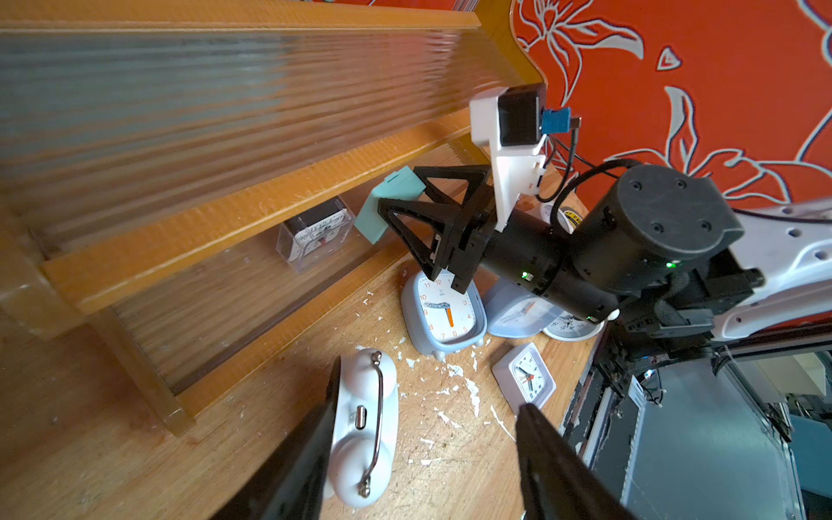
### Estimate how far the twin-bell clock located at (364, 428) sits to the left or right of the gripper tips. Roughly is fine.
Left by 36 millimetres

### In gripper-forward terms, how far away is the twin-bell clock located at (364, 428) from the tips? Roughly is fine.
~58 millimetres

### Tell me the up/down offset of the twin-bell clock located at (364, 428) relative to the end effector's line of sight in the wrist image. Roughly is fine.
Down by 93 millimetres

